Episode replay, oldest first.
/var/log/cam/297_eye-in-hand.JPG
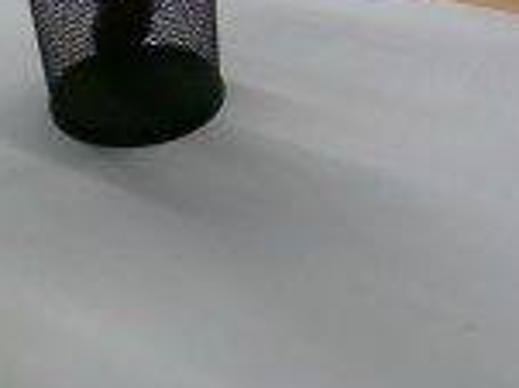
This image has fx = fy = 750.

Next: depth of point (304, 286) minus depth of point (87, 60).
-4.4 cm

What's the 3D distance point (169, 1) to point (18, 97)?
10.7 cm

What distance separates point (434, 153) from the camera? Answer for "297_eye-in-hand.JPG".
31.5 cm

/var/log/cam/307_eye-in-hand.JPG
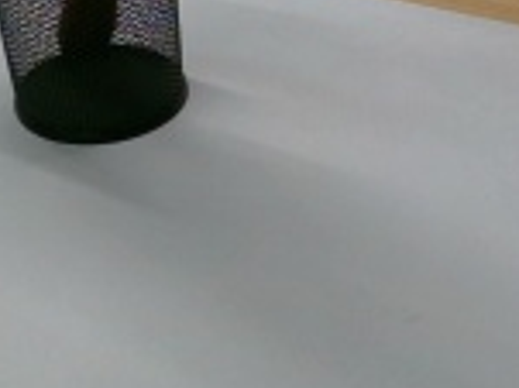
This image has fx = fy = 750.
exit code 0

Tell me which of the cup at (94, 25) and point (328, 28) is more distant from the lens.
point (328, 28)

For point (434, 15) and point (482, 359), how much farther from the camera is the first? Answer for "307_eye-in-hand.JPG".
18.7 cm

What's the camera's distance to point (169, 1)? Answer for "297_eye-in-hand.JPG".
29.7 cm

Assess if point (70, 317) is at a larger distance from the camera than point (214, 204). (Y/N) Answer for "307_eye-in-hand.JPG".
N

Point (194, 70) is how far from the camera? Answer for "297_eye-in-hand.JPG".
32.3 cm

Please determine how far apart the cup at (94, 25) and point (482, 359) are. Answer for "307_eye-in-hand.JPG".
18.9 cm

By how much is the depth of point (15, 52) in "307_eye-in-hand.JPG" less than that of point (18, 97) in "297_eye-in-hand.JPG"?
4.9 cm

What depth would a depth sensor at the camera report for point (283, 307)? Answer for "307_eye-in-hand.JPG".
25.0 cm

